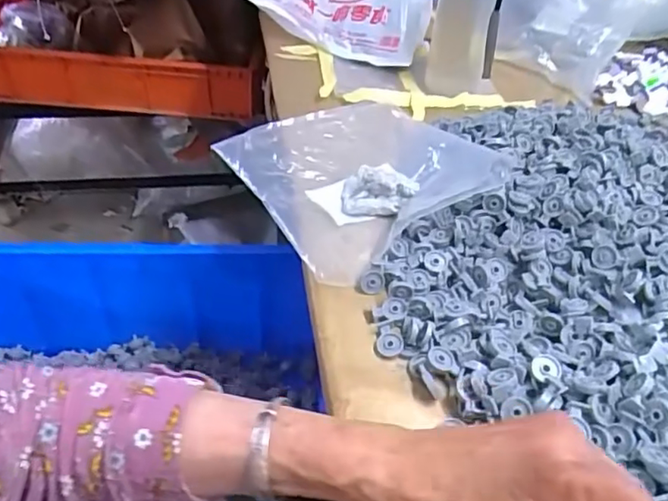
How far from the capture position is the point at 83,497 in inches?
12.87

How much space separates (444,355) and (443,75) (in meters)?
0.430

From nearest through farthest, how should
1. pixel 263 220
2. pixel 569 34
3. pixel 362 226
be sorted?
pixel 362 226, pixel 569 34, pixel 263 220

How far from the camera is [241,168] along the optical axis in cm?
54.8

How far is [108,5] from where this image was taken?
134.5cm

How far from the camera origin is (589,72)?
72.9 centimetres

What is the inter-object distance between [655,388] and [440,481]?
18.1 centimetres

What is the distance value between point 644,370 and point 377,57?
1.646 feet

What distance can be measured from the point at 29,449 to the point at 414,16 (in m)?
0.634

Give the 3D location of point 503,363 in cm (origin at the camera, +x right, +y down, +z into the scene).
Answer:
(11.7, 7.8, 39.0)

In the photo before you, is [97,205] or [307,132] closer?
[307,132]

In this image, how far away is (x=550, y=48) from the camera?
75.2cm

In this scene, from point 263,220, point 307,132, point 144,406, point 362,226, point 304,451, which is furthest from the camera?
point 263,220

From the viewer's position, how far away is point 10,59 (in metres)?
1.182

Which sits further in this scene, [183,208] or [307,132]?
[183,208]

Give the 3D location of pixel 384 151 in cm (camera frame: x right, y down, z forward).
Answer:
(5.0, -9.9, 57.7)

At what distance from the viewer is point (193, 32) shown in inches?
48.00

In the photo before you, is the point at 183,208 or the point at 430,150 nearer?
the point at 430,150

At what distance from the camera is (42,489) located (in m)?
0.320

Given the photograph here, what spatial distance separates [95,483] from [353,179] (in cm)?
34.0

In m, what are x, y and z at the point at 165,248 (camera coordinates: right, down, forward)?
(-0.226, -0.002, 0.783)

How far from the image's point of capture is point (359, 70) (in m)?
0.741

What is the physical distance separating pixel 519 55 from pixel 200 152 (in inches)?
38.02
